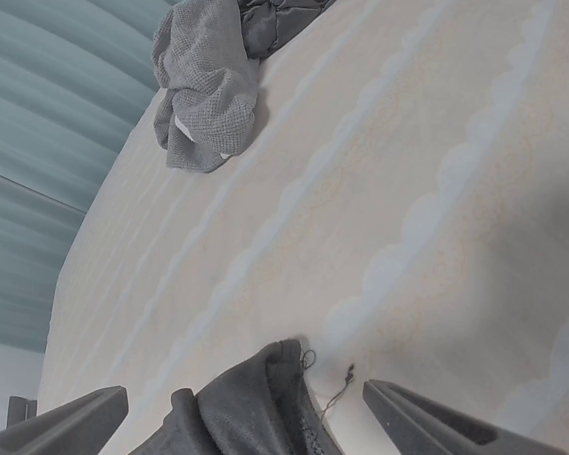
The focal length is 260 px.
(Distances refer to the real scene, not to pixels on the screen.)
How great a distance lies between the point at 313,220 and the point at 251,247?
49mm

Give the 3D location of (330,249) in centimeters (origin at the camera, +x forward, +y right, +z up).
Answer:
(13.6, 2.4, -1.1)

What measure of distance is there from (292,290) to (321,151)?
0.092 m

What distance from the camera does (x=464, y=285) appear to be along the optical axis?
9.1cm

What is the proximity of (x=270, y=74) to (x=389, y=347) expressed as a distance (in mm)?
287

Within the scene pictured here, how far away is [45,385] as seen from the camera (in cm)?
51.4

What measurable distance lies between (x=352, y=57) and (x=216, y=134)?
0.131 metres

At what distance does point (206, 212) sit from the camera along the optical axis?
0.755ft

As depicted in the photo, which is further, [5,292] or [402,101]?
[5,292]

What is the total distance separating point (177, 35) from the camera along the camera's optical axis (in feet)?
0.708

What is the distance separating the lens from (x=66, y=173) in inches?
41.04

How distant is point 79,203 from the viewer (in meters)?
1.154

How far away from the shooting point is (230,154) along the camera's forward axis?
0.234 meters

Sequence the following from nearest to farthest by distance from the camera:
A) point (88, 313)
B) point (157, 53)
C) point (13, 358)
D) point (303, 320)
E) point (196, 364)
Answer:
point (303, 320) → point (196, 364) → point (157, 53) → point (88, 313) → point (13, 358)

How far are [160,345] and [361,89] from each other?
256 mm

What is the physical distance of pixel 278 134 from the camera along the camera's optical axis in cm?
21.1

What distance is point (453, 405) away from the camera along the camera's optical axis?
74 millimetres

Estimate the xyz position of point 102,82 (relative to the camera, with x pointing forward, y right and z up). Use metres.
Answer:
(0.947, -0.810, 0.709)

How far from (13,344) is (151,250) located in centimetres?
252.1

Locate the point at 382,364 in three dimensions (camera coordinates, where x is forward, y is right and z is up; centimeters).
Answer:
(9.6, 4.2, -5.5)

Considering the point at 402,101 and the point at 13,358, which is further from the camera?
the point at 13,358

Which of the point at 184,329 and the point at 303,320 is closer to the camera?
the point at 303,320

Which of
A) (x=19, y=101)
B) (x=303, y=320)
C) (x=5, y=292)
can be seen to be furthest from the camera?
(x=5, y=292)
